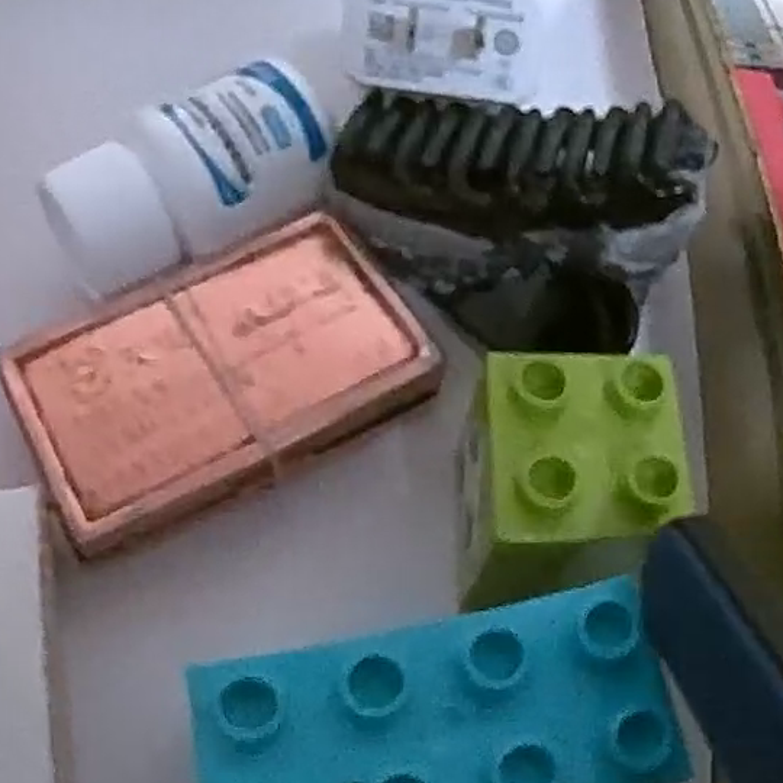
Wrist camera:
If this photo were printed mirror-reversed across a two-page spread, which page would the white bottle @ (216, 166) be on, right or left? right
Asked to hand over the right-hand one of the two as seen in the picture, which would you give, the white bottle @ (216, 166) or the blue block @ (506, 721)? the blue block
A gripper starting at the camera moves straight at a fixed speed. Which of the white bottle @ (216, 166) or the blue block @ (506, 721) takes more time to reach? the white bottle
